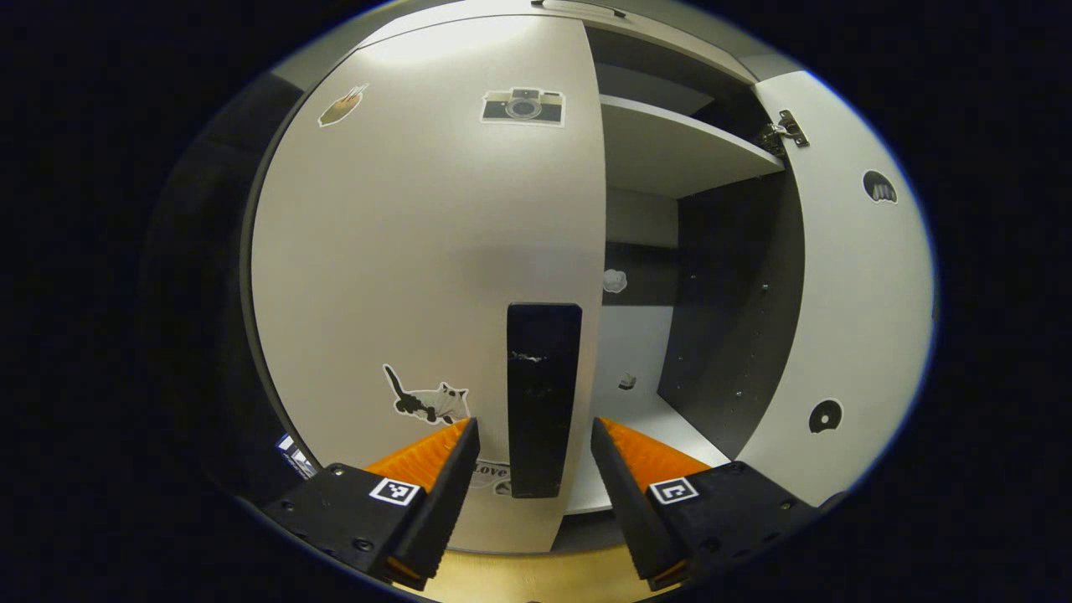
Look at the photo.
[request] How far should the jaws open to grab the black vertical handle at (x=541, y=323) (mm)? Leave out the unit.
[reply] 29
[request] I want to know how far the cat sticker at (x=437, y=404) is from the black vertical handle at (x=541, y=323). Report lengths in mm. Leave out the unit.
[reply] 96
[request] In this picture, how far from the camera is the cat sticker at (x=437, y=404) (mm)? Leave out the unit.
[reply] 146
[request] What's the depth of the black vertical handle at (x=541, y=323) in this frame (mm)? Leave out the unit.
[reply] 106
